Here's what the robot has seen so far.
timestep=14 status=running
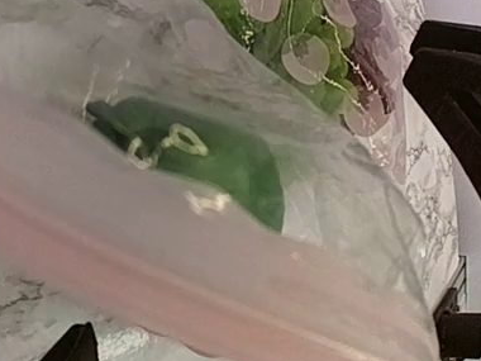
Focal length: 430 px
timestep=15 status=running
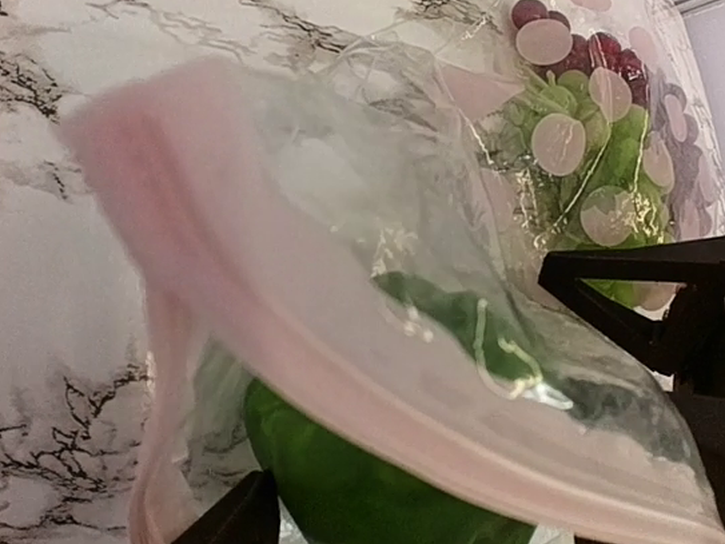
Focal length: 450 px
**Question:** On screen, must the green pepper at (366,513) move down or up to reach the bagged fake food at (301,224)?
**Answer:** Up.

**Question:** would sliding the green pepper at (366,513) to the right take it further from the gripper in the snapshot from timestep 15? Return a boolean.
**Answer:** False

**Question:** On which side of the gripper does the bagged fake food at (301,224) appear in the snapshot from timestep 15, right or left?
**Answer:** Left.

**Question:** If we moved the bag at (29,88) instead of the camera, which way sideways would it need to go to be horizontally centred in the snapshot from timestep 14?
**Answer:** Right.

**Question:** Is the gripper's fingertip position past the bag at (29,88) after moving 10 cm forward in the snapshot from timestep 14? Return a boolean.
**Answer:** True

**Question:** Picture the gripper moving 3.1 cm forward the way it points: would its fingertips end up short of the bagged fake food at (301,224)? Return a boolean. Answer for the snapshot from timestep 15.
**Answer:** True

